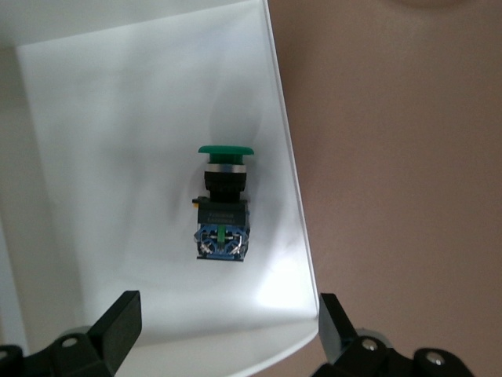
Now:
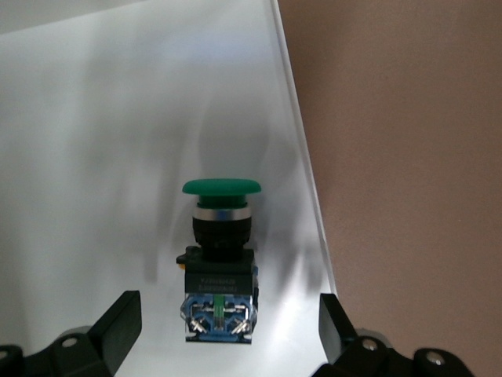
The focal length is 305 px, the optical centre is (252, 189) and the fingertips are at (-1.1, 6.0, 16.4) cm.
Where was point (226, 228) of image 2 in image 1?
[228, 178]
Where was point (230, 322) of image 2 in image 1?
[228, 246]
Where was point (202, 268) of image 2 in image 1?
[210, 206]
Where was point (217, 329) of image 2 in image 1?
[219, 250]
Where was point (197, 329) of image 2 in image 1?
[205, 250]
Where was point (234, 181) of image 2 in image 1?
[234, 147]
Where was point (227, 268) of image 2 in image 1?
[228, 206]
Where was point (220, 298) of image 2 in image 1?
[222, 227]
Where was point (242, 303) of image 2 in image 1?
[238, 232]
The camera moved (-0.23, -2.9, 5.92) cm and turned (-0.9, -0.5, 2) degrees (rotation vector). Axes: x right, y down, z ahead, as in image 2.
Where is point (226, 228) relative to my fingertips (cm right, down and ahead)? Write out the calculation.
Same point in image 1: (228, 178)
Lens distortion: small
Without the rotation = (228, 178) rotated by (0.9, 0.5, -2) degrees = (230, 174)
Parallax in y = 174 - 228 = -54 px
Pixels from centre = 174 - 189 = -15 px
Depth = (focal length × move down - pixels from centre × move ahead) / parallax = (305 × (-2.9) - (-15) × 5.92) / (-54) = (-884.5 - (-88.8)) / (-54) = -795.7 / (-54) = 14.7 cm
Right of the camera = (x - centre x) × depth / focal length = (226 - 252) × 14.7 / 305 = -1.3 cm
Down from the camera = (y - centre y) × depth / focal length = (228 - 189) × 14.7 / 305 = 1.9 cm
From the fingertips = (right, down, depth) - fingertips = (-1.3, 1.9, 14.7) - (-1.1, 6.0, 16.4) = (-0.2, -4.1, -1.7) cm
Would the fingertips close on that exact spot? no
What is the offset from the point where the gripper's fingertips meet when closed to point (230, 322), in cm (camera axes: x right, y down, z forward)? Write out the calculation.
Same point in image 1: (228, 246)
Lens distortion: small
Without the rotation = (228, 246) rotated by (0.9, 0.5, -2) degrees = (233, 242)
Parallax in y = 242 - 322 = -80 px
Pixels from centre = 242 - 189 = 53 px
Depth = (focal length × move down - pixels from centre × move ahead) / parallax = (305 × (-2.9) - 53 × 5.92) / (-80) = (-884.5 - 313.76) / (-80) = -1198.26 / (-80) = 15.0 cm
Right of the camera = (x - centre x) × depth / focal length = (230 - 252) × 15.0 / 305 = -1.1 cm
Down from the camera = (y - centre y) × depth / focal length = (322 - 189) × 15.0 / 305 = 6.5 cm
From the fingertips = (right, down, depth) - fingertips = (-1.1, 6.5, 15.0) - (-1.1, 6.0, 16.4) = (0.0, 0.5, -1.4) cm
Would the fingertips close on that exact spot? yes
